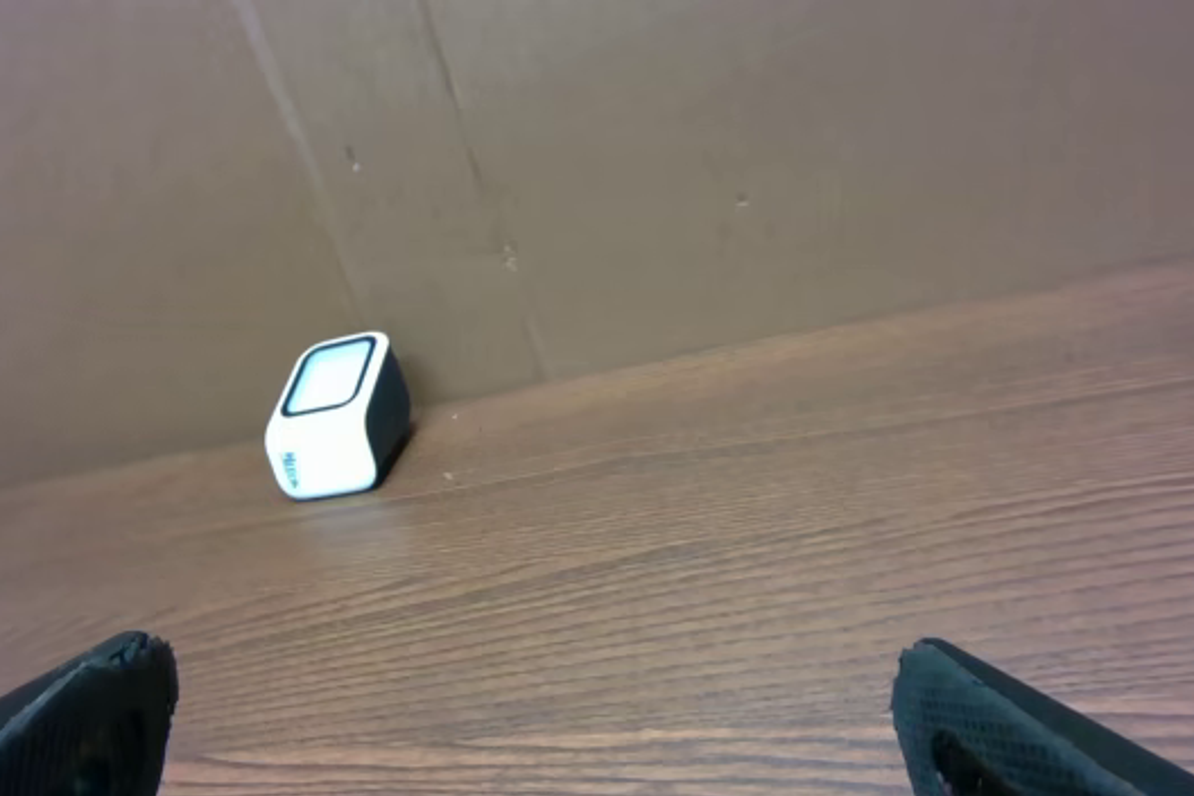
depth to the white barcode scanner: 21.9 inches.
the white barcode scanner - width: 4.6 inches.
